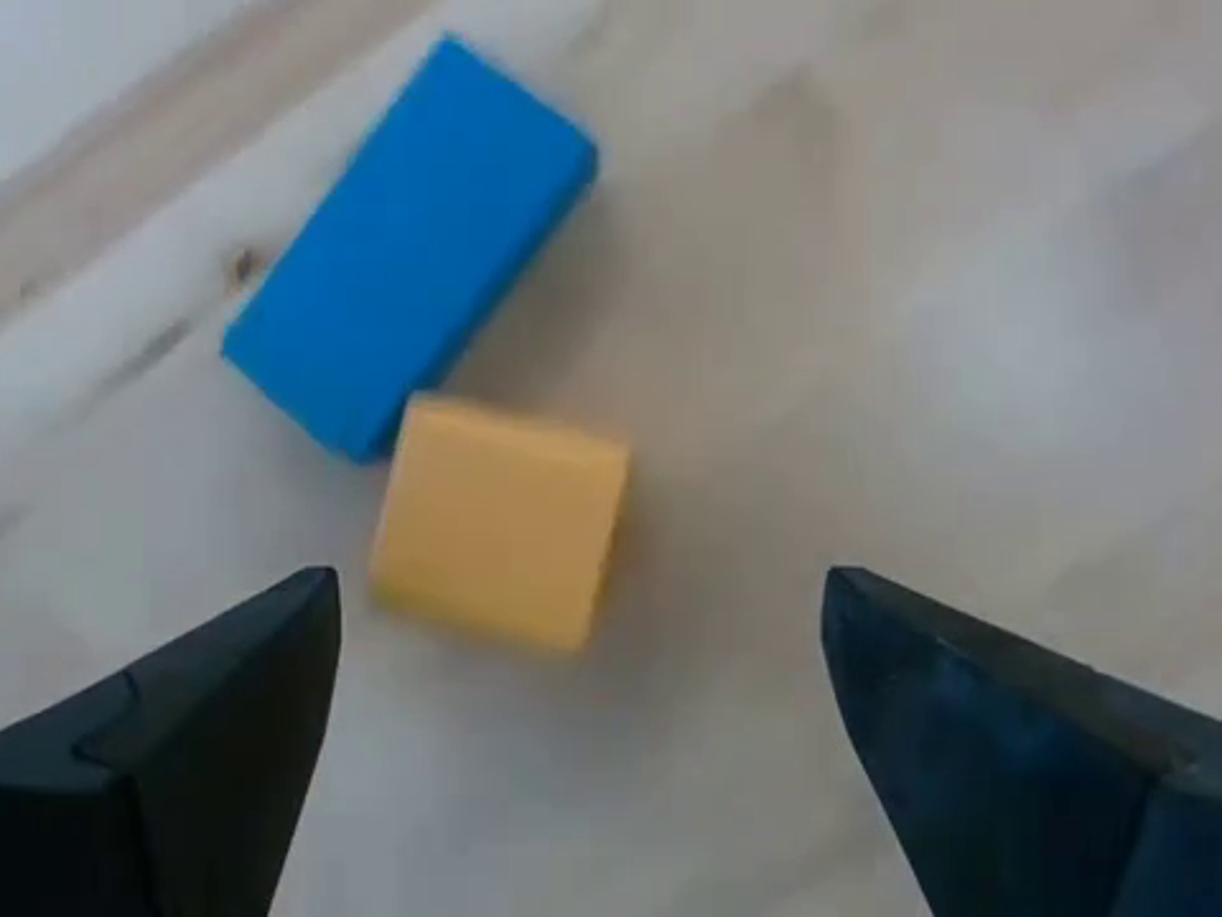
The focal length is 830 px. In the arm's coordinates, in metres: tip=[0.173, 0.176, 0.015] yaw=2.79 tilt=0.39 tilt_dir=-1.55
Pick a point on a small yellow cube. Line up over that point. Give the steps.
Small yellow cube: pixel (497, 520)
Spot straight below the gripper: (591, 610)
Error right in the image ~ -0.012 m
Error up in the image ~ 0.012 m
Image right, in the arm's axes = (cos(yaw), sin(yaw)) = (cos(2.79), sin(2.79)) = (-0.939, 0.344)
Image up, in the arm's axes = (-sin(yaw), cos(yaw)) = (-0.344, -0.939)
Move = error right * image right + error up * image up = -0.012 * (-0.939, 0.344) + 0.012 * (-0.344, -0.939) = (0.007, -0.015) m
New position = tip + move = (0.173, 0.176) + (0.007, -0.015) = (0.180, 0.161) m
Length of the move = sqrt(0.007**2 + (-0.015)**2) = 0.017 m
Lined up to begin with (within 0.02 m)? 0.017 < 0.02, so yes
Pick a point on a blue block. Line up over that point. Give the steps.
Blue block: pixel (413, 243)
Spot straight below the gripper: (591, 610)
Error right in the image ~ -0.025 m
Error up in the image ~ 0.051 m
Image right, in the arm's axes = (cos(yaw), sin(yaw)) = (cos(2.79), sin(2.79)) = (-0.939, 0.344)
Image up, in the arm's axes = (-sin(yaw), cos(yaw)) = (-0.344, -0.939)
Move = error right * image right + error up * image up = -0.025 * (-0.939, 0.344) + 0.051 * (-0.344, -0.939) = (0.006, -0.056) m
New position = tip + move = (0.173, 0.176) + (0.006, -0.056) = (0.179, 0.120) m
Length of the move = sqrt(0.006**2 + (-0.056)**2) = 0.056 m
Lined up to begin with (within 0.02 m)? 0.056 >= 0.02, so no
